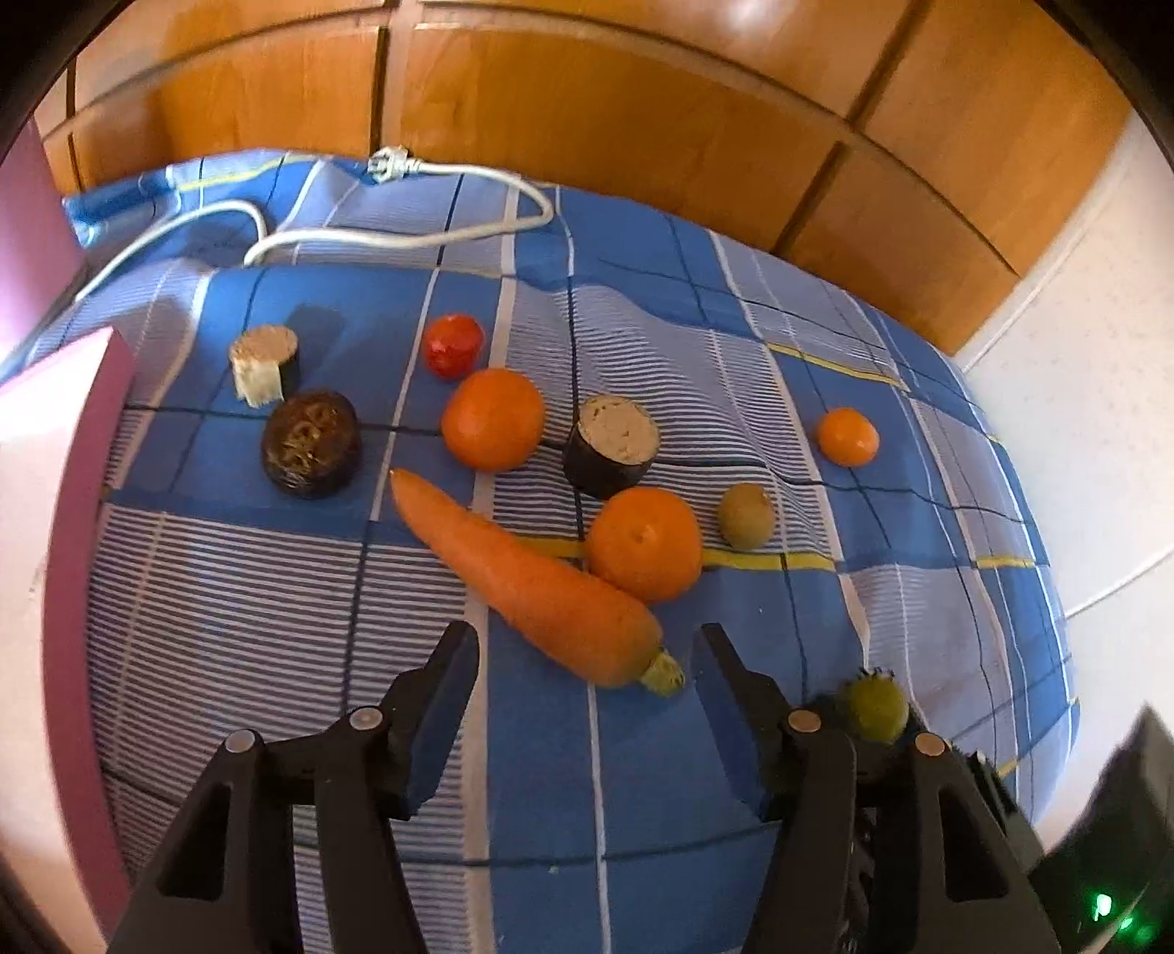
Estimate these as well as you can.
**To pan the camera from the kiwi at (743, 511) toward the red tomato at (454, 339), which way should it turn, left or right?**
left

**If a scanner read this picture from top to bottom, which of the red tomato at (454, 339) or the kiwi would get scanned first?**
the red tomato

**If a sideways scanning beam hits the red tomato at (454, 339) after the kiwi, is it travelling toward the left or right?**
left

